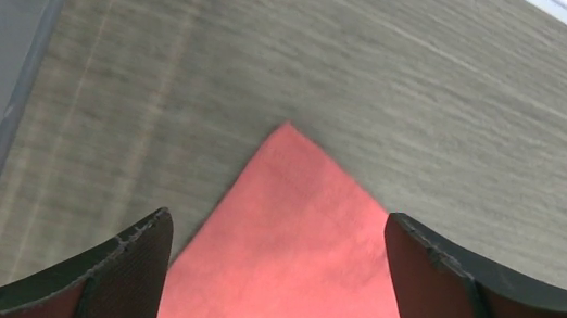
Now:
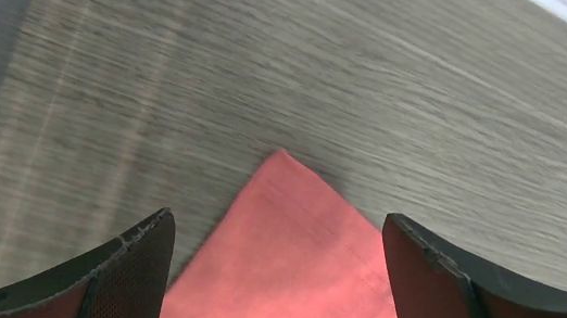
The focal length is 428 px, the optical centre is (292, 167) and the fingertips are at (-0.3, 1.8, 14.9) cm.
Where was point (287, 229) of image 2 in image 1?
[291, 196]
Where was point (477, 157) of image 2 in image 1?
[464, 135]
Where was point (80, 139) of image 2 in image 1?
[107, 111]
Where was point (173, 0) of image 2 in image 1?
out of view
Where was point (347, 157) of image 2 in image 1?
[345, 132]
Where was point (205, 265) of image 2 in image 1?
[217, 227]
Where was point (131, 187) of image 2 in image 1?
[152, 154]
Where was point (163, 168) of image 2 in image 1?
[180, 138]
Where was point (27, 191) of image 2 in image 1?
[59, 156]
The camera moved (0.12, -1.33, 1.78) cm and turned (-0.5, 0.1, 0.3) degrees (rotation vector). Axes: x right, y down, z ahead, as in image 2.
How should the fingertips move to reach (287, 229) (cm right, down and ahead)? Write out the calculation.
Match in image 1: (291, 196)
Lens distortion: small
Without the rotation = (291, 196) rotated by (0.5, -0.1, -0.3) degrees = (290, 192)
Parallax in y = 192 - 229 = -37 px
Pixels from centre = 192 - 167 = 25 px
Depth = (focal length * move down - pixels from centre * move ahead) / parallax = (428 * (-1.33) - 25 * 1.78) / (-37) = (-569.24 - 44.5) / (-37) = -613.74 / (-37) = 16.6 cm
Right of the camera = (x - centre x) * depth / focal length = (287 - 292) * 16.6 / 428 = -0.2 cm
Down from the camera = (y - centre y) * depth / focal length = (229 - 167) * 16.6 / 428 = 2.4 cm
From the fingertips = (right, down, depth) - fingertips = (-0.2, 2.4, 16.6) - (-0.3, 1.8, 14.9) = (0.1, 0.6, 1.7) cm
Between the fingers? maybe
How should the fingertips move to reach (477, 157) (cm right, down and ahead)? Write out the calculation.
Match in image 1: (464, 135)
Lens distortion: small
Without the rotation = (464, 135) rotated by (0.5, -0.1, -0.3) degrees = (463, 130)
Parallax in y = 130 - 157 = -27 px
Pixels from centre = 130 - 167 = -37 px
Depth = (focal length * move down - pixels from centre * move ahead) / parallax = (428 * (-1.33) - (-37) * 1.78) / (-27) = (-569.24 - (-65.86)) / (-27) = -503.38 / (-27) = 18.6 cm
Right of the camera = (x - centre x) * depth / focal length = (477 - 292) * 18.6 / 428 = 8.0 cm
Down from the camera = (y - centre y) * depth / focal length = (157 - 167) * 18.6 / 428 = -0.4 cm
From the fingertips = (right, down, depth) - fingertips = (8.0, -0.4, 18.6) - (-0.3, 1.8, 14.9) = (8.3, -2.2, 3.7) cm
Between the fingers? no
